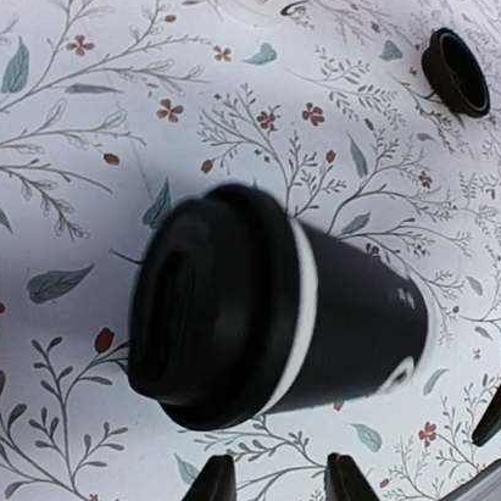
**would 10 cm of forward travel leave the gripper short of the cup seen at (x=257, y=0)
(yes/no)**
Yes

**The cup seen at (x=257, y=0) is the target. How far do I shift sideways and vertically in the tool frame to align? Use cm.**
1.5 to the left / 13.7 up

